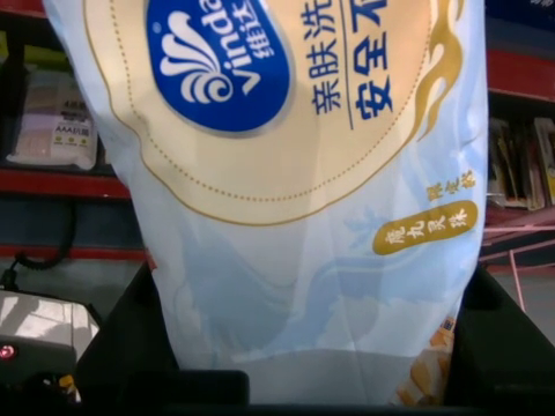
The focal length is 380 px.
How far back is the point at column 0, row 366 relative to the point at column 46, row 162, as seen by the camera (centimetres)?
19.3 centimetres.
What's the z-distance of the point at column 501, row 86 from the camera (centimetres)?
40.3 centimetres, roughly.
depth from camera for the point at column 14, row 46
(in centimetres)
About 66.0 centimetres from the camera.
